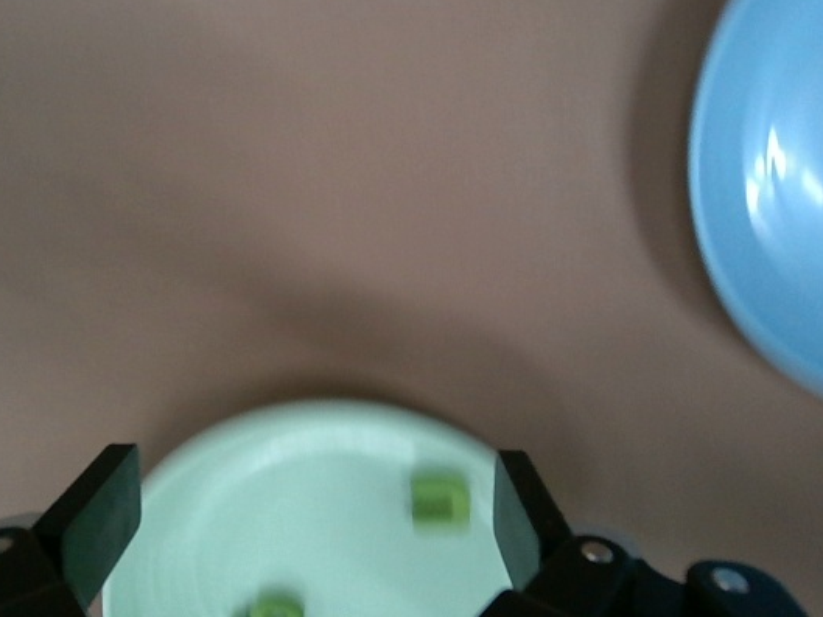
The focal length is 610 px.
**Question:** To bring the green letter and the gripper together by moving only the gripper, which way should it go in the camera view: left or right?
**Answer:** right

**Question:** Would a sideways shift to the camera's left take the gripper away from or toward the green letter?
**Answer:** away from

